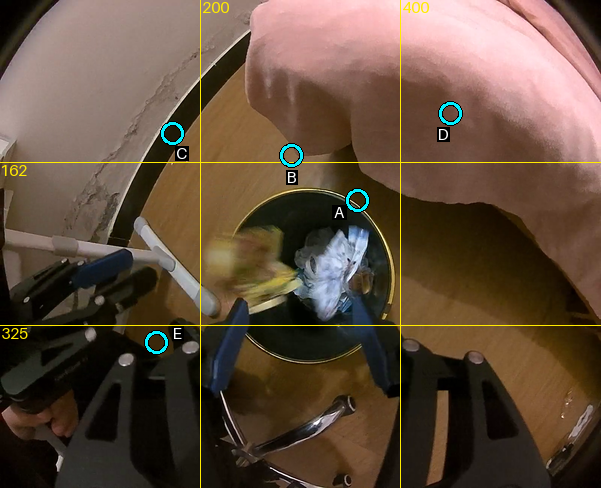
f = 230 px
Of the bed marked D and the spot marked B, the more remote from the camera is the spot marked B.
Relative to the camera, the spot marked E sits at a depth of 68.4 centimeters.
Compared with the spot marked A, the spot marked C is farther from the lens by 17.8 centimeters.
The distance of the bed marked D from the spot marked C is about 91.3 centimeters.
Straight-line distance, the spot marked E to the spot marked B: 80.4 centimeters.
